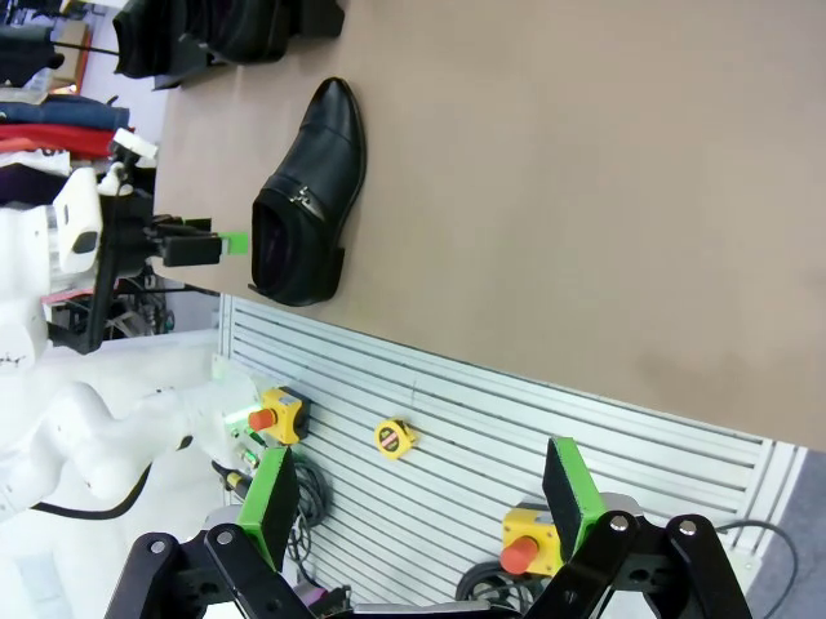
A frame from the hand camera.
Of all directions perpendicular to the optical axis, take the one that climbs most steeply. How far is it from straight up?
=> ~54 deg
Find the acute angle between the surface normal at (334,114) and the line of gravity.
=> ~25 deg
